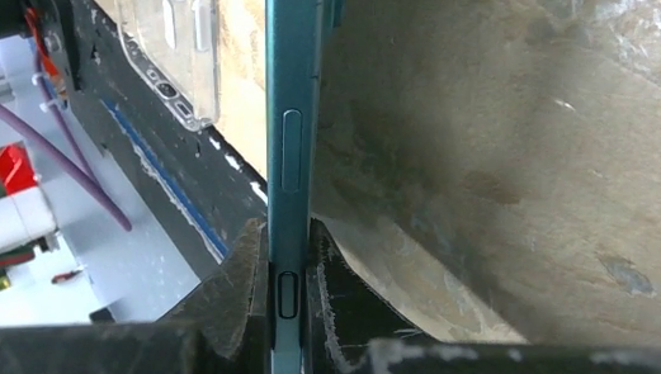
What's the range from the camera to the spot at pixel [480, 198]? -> Somewhere near 12.6 cm.
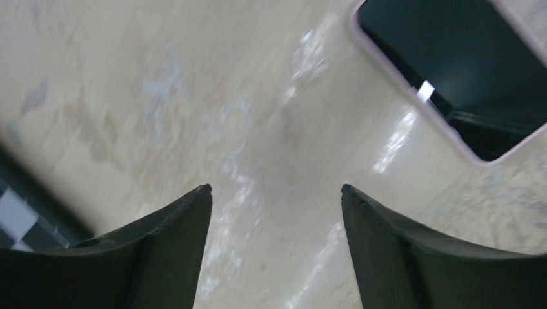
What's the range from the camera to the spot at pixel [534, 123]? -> Somewhere near 19.3 cm.
